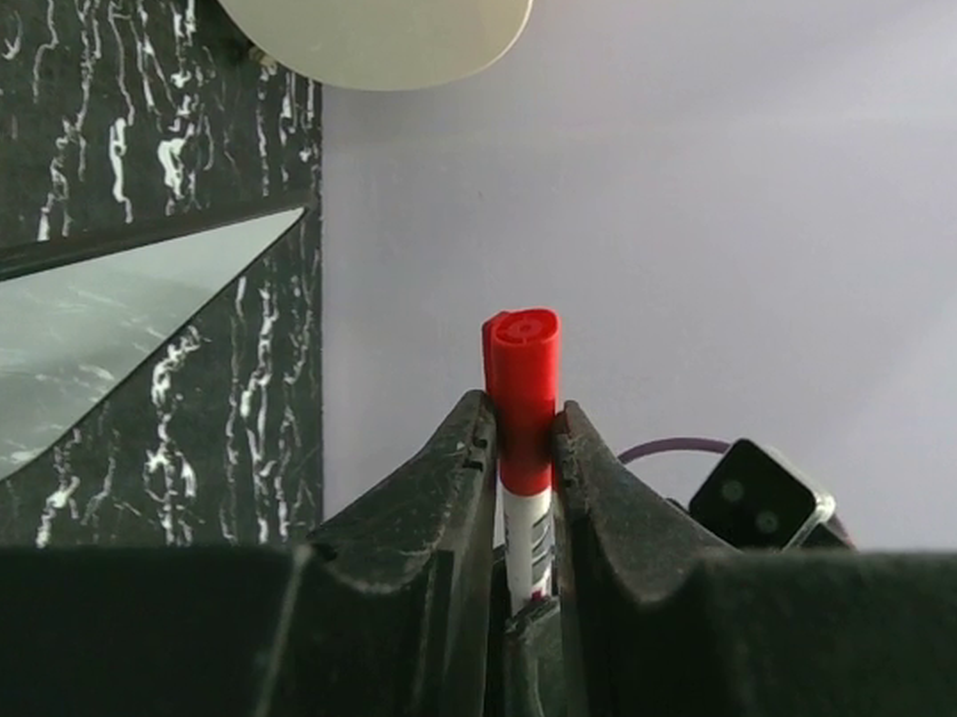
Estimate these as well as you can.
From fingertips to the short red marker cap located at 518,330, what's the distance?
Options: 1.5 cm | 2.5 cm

2.5 cm

